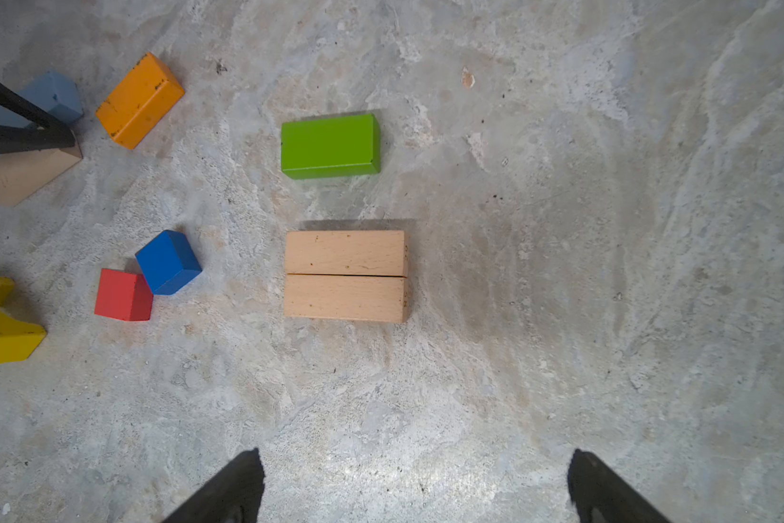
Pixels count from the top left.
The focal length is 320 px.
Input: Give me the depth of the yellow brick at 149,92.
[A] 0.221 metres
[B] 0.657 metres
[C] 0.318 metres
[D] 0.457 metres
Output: A
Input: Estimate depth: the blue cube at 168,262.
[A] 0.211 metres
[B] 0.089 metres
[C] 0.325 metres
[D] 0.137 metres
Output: A
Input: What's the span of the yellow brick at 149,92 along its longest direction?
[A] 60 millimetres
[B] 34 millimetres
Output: A
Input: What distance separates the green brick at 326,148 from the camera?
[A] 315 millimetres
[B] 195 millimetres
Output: B
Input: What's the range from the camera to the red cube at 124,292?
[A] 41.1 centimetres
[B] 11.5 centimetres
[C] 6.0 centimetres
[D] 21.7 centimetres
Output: D
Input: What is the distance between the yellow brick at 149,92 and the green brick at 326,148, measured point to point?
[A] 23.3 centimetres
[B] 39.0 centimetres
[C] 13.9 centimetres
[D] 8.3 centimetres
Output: C
